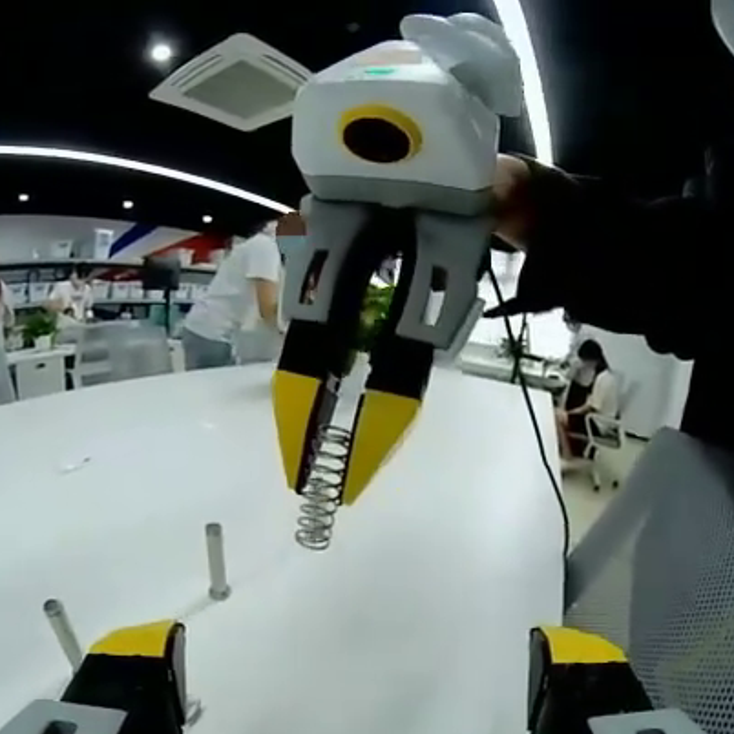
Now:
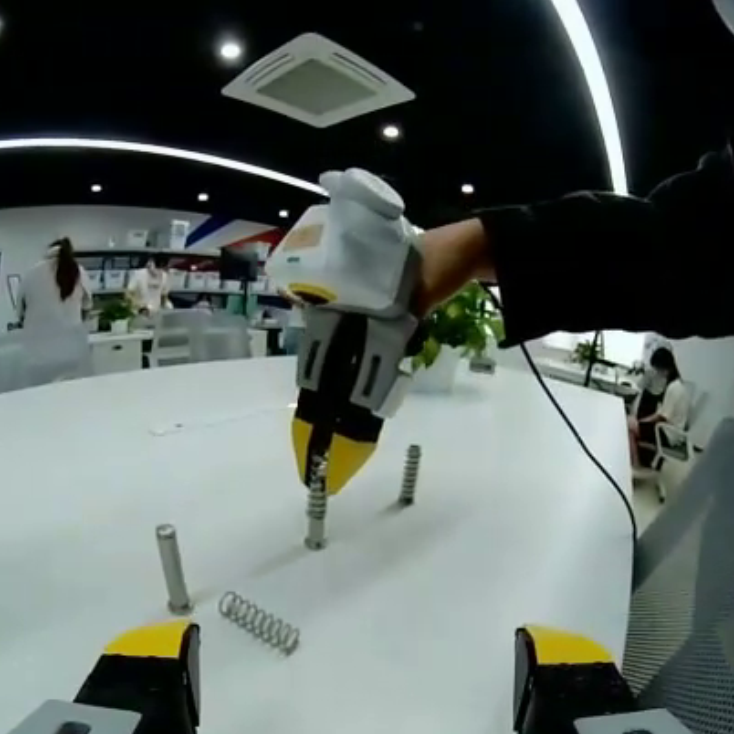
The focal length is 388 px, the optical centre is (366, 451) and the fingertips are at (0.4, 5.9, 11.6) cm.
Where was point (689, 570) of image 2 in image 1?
[624, 593]
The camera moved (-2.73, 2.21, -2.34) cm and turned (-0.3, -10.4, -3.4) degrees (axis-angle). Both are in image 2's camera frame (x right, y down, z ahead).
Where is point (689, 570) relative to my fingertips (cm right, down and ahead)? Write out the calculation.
Match in image 1: (624, 593)
Lens distortion: noticeable, but triangulation still works here
Without the rotation = (624, 593) rotated by (0.3, 10.4, 3.4) degrees = (729, 632)
Parallax in y = 632 - 570 = 62 px
Pixels from centre = 632 - 451 = 181 px
Depth = (focal length * move down - pixels from centre * move ahead) / parallax = (388 * 2.21 - 181 * (-2.34)) / 62 = (857.48 - (-423.54)) / 62 = 1281.02 / 62 = 20.7 cm
Right of the camera ~ 24.6 cm
Down from the camera ~ 9.0 cm
From the fingertips = (right, down, depth) - fingertips = (24.6, 9.0, 20.7) - (0.4, 5.9, 11.6) = (24.2, 3.1, 9.1) cm
Would closing now pinch that exact spot? no
